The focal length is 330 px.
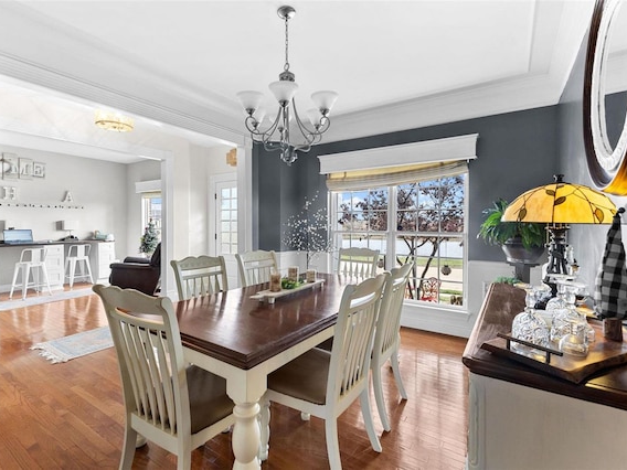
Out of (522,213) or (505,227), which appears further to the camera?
(505,227)

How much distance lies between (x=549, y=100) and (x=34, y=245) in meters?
8.08

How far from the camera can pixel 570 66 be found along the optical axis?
2.77m

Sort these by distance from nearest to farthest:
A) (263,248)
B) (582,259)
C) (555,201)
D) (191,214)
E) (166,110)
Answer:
(555,201)
(582,259)
(166,110)
(263,248)
(191,214)

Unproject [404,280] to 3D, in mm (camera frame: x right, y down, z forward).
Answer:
(611, 310, 2259)

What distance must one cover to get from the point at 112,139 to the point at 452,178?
4782 mm

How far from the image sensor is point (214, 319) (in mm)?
1799

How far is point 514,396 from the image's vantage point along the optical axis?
884 mm

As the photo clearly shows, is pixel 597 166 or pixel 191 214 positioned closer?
pixel 597 166

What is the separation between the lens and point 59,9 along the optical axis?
7.29 feet

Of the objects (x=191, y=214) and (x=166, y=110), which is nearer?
(x=166, y=110)

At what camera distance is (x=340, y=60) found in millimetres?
2943

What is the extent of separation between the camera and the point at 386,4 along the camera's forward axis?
2224mm

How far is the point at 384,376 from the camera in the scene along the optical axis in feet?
9.50

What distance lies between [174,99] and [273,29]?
168 centimetres

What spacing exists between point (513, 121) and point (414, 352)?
104 inches

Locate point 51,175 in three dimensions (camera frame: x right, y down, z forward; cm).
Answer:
(-553, -124, 681)

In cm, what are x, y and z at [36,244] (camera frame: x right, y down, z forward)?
(-514, 18, 600)

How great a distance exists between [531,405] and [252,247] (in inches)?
160

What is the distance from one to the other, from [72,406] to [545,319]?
9.70 ft

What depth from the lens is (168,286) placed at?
5.34 meters

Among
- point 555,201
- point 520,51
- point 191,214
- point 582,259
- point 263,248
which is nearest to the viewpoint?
point 555,201

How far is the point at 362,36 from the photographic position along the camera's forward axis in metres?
2.59
